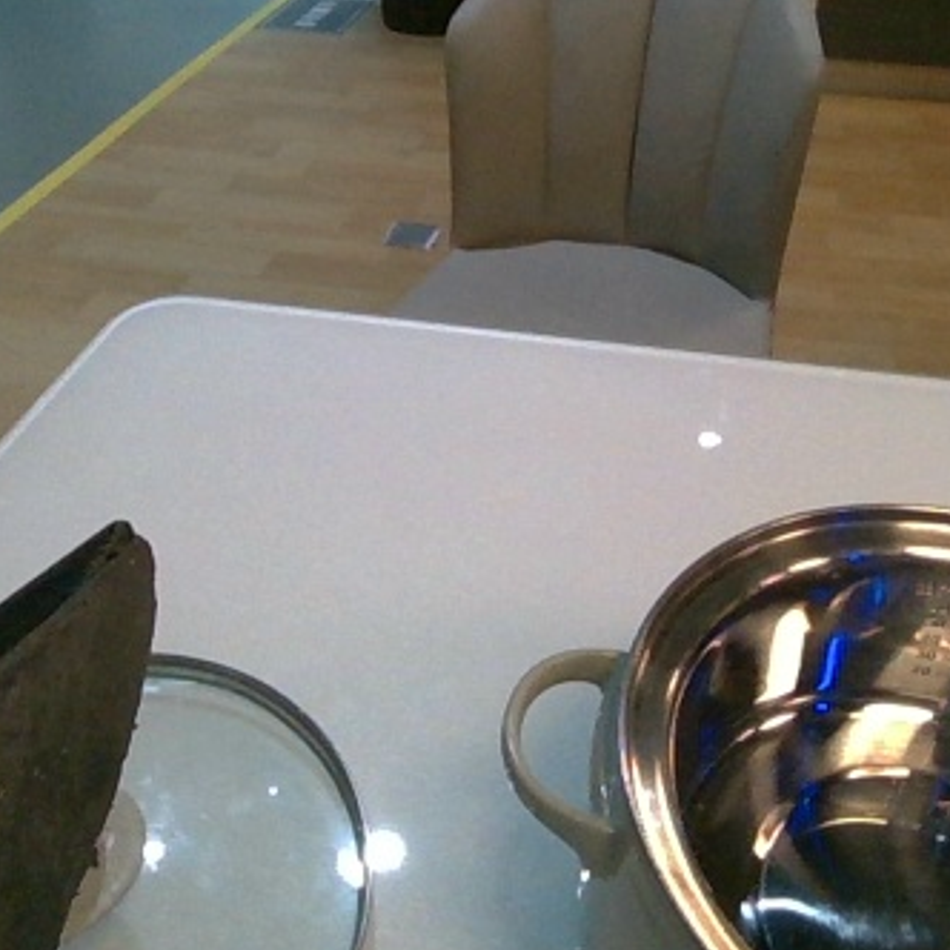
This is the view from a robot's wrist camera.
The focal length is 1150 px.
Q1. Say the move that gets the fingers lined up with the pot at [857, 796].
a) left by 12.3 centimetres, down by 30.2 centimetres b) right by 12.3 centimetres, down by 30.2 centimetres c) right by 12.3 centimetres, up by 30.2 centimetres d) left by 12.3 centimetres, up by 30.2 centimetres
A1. b

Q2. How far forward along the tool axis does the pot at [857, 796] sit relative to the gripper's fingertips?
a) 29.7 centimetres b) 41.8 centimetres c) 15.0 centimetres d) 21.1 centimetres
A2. d

